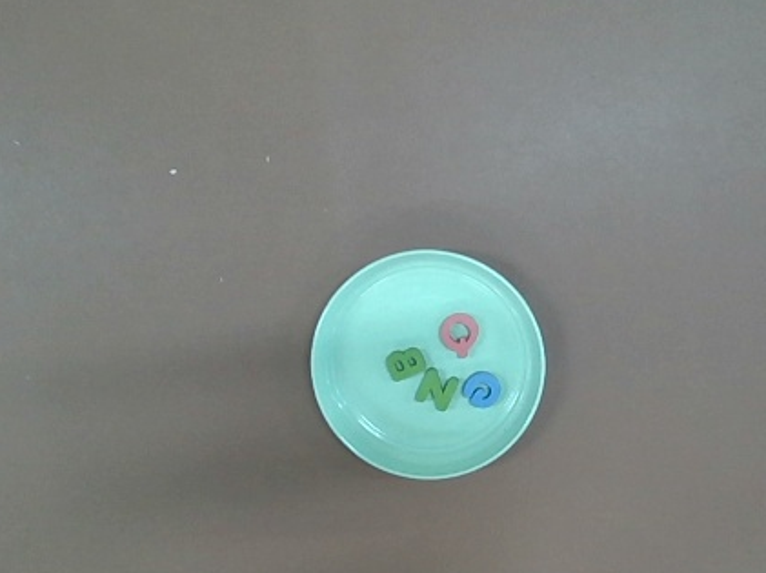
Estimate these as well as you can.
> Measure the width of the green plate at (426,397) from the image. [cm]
I'd put it at 19.7 centimetres.
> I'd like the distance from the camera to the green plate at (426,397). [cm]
It's 62.0 centimetres away.
